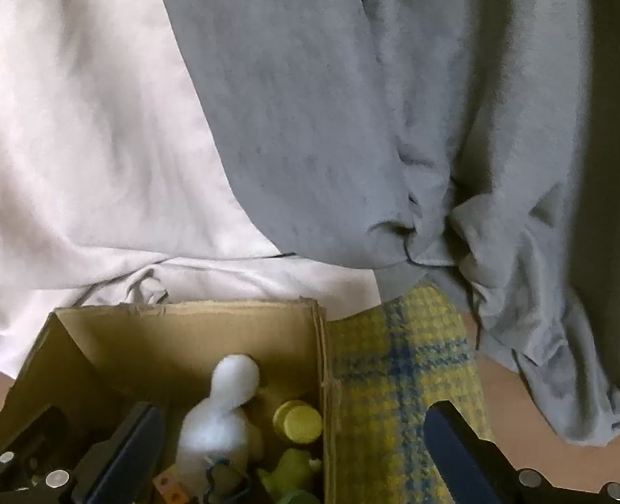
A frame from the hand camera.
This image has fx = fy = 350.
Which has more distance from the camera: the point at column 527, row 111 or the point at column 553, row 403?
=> the point at column 553, row 403
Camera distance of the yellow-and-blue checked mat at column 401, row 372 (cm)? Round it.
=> about 36 cm
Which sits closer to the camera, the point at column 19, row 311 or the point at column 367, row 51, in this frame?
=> the point at column 367, row 51
